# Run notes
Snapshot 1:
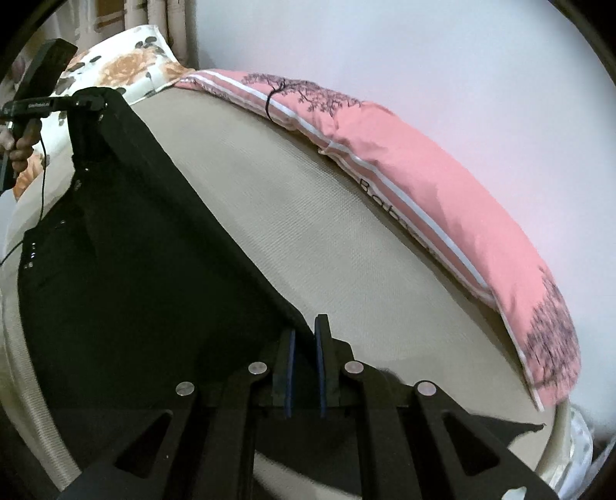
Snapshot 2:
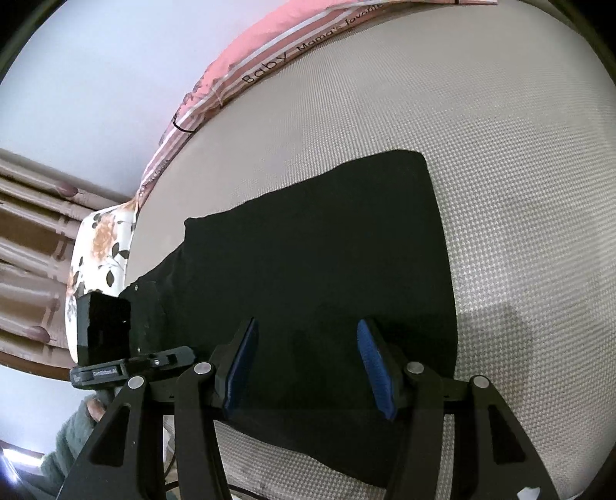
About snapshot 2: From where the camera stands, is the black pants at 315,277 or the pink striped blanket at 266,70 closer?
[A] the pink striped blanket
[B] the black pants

B

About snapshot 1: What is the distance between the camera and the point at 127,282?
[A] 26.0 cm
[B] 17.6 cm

B

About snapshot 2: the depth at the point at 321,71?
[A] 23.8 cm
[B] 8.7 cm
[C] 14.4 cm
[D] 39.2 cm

A

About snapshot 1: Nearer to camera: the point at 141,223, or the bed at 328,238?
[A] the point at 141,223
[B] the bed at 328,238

A

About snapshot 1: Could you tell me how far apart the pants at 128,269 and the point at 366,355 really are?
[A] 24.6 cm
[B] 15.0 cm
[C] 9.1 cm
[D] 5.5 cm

A

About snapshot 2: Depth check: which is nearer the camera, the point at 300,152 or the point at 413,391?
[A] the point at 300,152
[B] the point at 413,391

B

